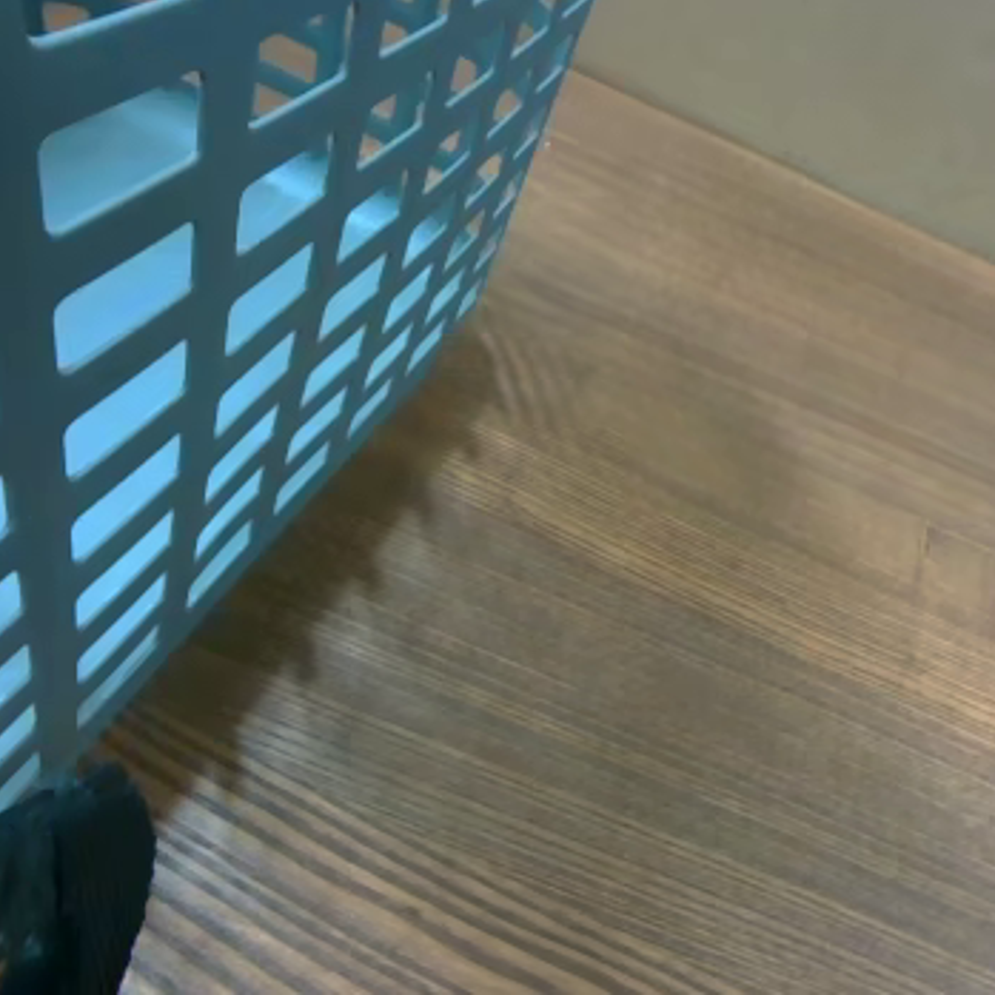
the basket @ <38, 124> lateral displacement from the gripper axis:
5.9 cm to the left
the basket @ <38, 124> ahead of fingertips along the gripper's pointing direction:
2.9 cm
in-hand camera vertical offset from the tool axis to the basket @ <38, 124>:
6.4 cm up
